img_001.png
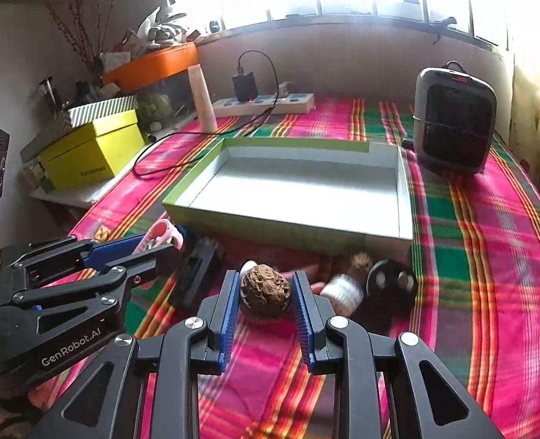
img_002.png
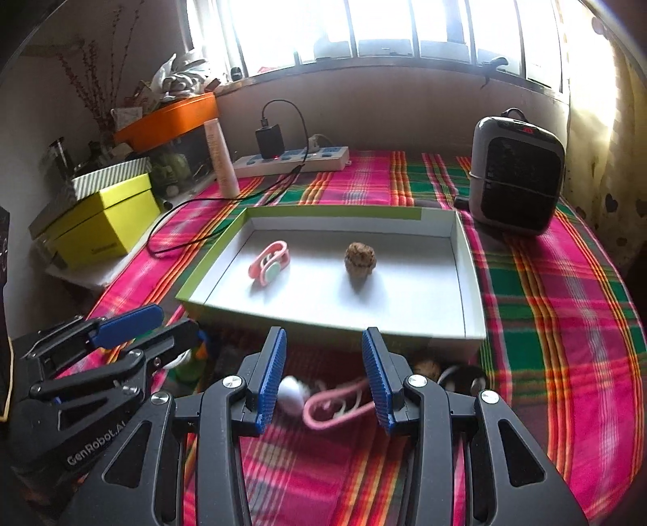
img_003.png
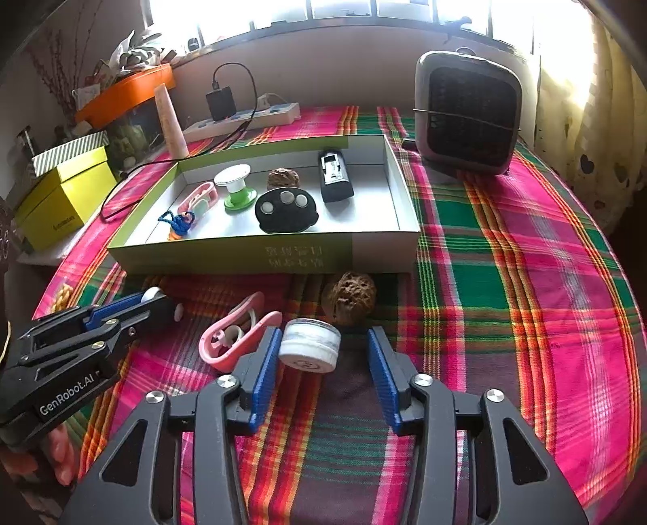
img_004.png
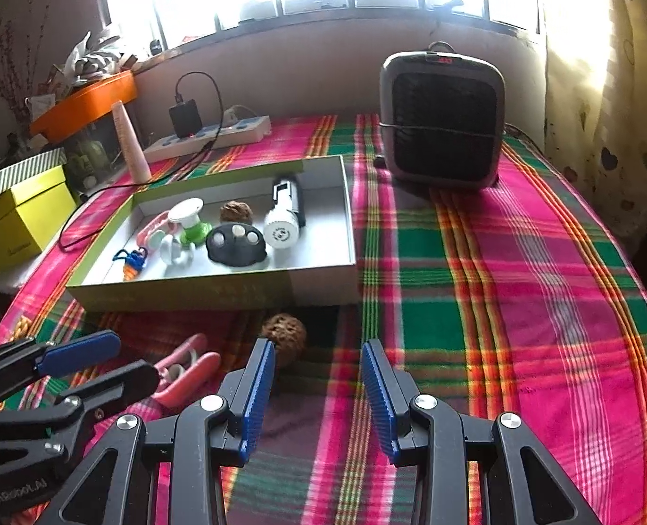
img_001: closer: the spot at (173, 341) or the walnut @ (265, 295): The spot at (173, 341).
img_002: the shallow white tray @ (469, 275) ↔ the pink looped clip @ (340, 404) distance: 14 cm.
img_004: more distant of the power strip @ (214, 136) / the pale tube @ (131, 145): The power strip.
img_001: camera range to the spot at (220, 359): 7 cm.
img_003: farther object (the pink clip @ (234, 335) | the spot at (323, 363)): The pink clip @ (234, 335).
